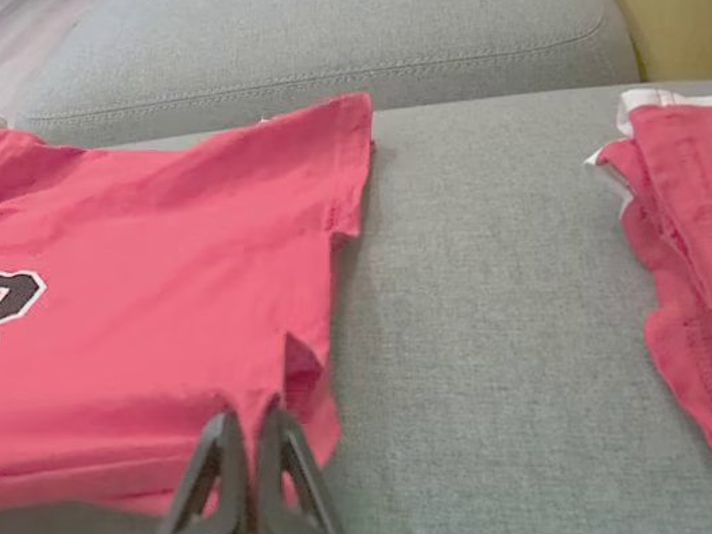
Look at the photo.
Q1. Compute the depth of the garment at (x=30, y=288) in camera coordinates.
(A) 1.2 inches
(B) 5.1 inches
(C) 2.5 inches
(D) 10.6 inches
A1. D

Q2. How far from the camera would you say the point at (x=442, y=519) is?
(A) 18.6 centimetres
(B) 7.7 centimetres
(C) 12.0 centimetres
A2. A

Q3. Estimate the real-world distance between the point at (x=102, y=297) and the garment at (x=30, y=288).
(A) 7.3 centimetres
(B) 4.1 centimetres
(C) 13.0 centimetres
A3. B

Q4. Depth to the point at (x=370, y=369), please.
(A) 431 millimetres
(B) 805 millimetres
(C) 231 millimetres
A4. C

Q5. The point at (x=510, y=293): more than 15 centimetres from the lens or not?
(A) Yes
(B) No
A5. A

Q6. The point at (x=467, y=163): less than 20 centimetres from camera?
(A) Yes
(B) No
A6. B

